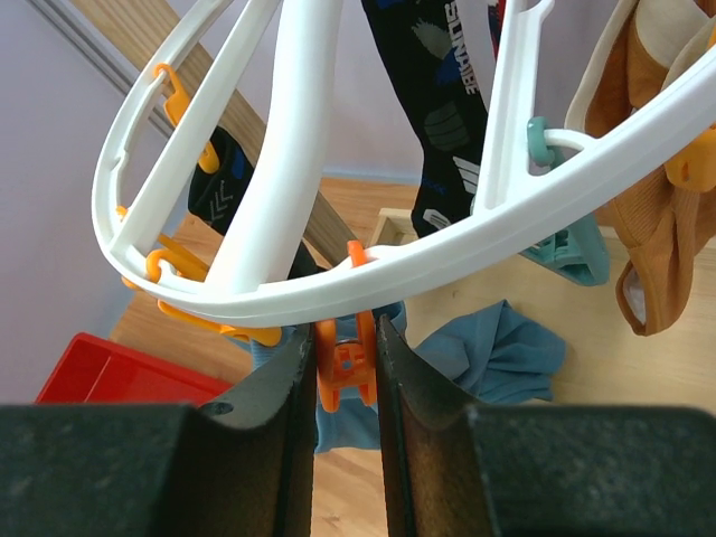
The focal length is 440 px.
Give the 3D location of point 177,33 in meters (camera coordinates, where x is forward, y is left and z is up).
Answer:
(0.285, 0.117, 0.156)

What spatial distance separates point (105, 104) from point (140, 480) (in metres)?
0.982

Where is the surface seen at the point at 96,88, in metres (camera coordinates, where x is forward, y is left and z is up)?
(0.812, 0.487, 0.337)

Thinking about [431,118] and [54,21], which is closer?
[431,118]

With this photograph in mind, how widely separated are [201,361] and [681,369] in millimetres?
666

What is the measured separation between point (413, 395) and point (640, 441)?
5.0 cm

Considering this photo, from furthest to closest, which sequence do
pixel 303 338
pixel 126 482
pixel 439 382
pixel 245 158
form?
pixel 245 158
pixel 303 338
pixel 439 382
pixel 126 482

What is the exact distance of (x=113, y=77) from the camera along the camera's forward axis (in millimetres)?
824

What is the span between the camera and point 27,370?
0.803 metres

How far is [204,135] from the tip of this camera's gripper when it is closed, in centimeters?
12.8

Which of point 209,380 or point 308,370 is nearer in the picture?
point 308,370

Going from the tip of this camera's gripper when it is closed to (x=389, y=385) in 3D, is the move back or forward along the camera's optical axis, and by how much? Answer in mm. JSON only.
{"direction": "back", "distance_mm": 62}

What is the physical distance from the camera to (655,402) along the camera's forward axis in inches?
17.60

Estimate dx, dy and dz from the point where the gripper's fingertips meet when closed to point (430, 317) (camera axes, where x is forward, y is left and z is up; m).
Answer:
(0.450, -0.107, -0.049)

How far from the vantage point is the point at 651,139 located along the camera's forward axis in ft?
0.298

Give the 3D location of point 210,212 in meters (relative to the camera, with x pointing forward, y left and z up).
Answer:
(0.324, 0.106, 0.041)

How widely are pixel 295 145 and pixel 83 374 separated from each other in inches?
32.50

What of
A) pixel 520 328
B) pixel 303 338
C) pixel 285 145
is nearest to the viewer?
pixel 303 338

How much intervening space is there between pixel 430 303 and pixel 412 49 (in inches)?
13.39

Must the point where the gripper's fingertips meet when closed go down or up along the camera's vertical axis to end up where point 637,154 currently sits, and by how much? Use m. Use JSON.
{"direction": "up", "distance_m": 0.044}

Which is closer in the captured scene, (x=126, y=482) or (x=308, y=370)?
(x=126, y=482)

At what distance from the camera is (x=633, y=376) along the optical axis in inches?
18.35

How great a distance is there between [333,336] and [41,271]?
2.875 ft

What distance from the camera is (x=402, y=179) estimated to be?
2.461 ft

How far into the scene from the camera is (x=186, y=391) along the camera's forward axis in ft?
2.320

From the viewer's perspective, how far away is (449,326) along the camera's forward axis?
0.556 metres

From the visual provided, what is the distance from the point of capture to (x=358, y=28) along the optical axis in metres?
0.527
